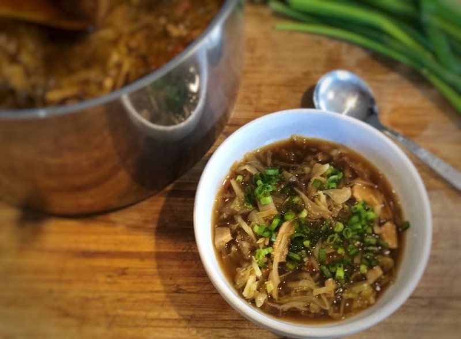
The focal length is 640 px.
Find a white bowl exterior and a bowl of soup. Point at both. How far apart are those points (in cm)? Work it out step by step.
White bowl exterior: at (358, 144), depth ≈ 39.2 cm
Bowl of soup: at (313, 223), depth ≈ 37.2 cm
Gap across the image ≈ 5.6 cm
Depth gap = 39.2 − 37.2 = 2.0 cm
Total distance = √(gap across the image² + depth gap²) = √(5.6² + 2.0²) = 5.9 cm
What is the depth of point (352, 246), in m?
0.371
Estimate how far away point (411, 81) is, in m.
0.463
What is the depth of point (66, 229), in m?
0.410
